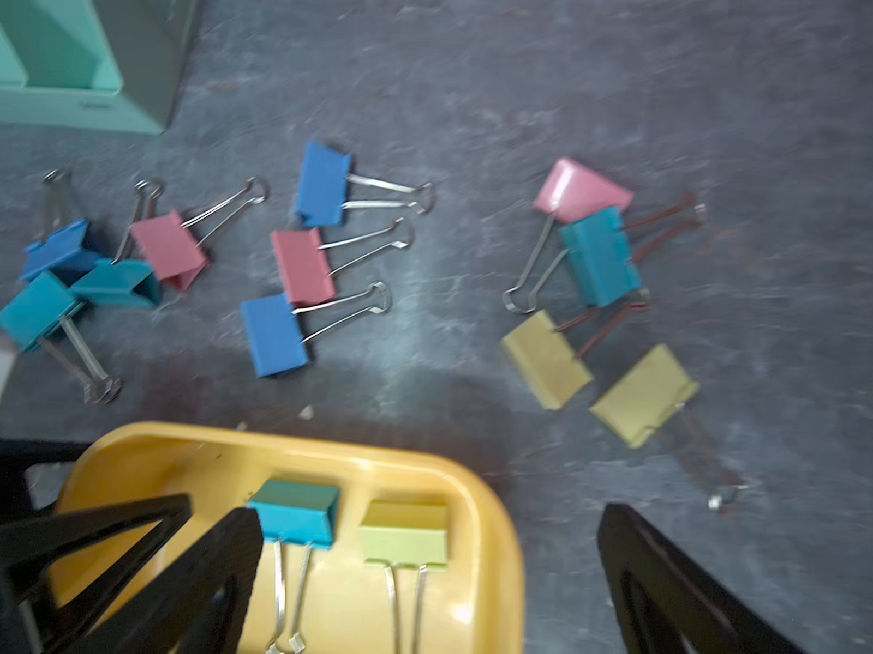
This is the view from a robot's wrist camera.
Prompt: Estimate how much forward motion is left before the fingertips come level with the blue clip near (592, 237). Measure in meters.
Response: 0.163 meters.

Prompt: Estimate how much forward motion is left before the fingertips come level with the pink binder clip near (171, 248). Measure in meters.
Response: 0.203 meters.

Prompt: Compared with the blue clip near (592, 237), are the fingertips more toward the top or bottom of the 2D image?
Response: Bottom.

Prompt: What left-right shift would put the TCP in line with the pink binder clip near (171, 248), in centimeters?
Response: Left by 19.1 centimeters.

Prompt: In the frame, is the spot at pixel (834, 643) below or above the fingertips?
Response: Below.

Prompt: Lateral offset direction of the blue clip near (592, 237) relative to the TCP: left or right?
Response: Right.

